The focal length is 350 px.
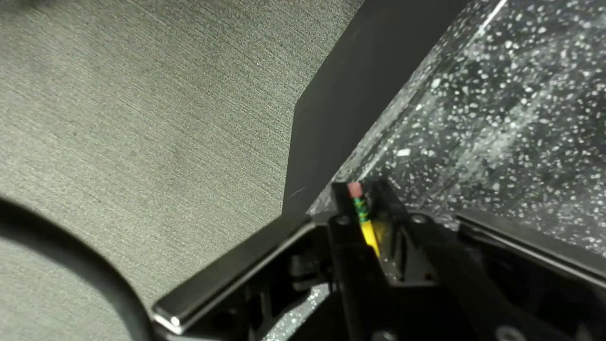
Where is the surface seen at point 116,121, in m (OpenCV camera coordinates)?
(-0.551, -0.144, 1.029)

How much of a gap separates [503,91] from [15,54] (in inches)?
49.10

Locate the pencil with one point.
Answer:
(369, 234)

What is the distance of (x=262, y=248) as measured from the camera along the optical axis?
108 mm

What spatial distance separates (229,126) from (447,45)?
3.020ft

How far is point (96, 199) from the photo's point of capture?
1.12 metres

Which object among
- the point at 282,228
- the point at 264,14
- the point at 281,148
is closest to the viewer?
the point at 282,228

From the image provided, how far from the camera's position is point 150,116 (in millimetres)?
1020

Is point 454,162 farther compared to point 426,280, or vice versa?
point 454,162

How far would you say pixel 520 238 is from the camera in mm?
113

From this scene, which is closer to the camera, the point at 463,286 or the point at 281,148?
the point at 463,286

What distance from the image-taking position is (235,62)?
38.16 inches

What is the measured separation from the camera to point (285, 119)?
1.02 meters

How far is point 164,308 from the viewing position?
0.275 feet

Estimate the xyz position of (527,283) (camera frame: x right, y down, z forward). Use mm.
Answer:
(66, 33, 102)

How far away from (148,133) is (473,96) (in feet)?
3.41

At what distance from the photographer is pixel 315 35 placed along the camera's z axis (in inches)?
37.21

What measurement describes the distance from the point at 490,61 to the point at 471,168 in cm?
4.7
